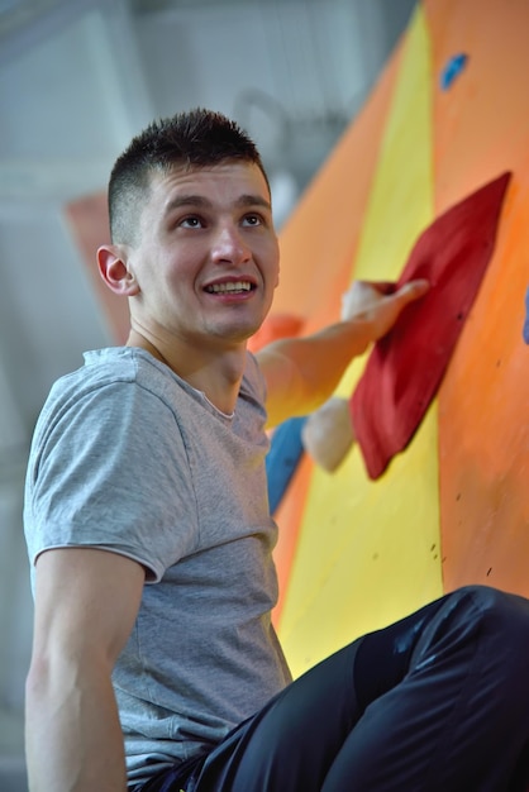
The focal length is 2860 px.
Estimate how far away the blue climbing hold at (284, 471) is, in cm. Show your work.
Endpoints: (297, 418), (272, 515)
Physical size ≈ 13.3 cm
Size in pixels = √((297 − 272)² + (515 − 418)²) = 100 px
Depth = focal length × physical size / size in pixels = 2860 × 13.3 / 100 = 380.4 cm
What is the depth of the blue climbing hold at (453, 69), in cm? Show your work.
Endpoints: (467, 54), (440, 87)
Physical size ≈ 5.6 cm
Size in pixels = √((467 − 440)² + (87 − 54)²) = 43 px
Depth = focal length × physical size / size in pixels = 2860 × 5.6 / 43 = 372.5 cm
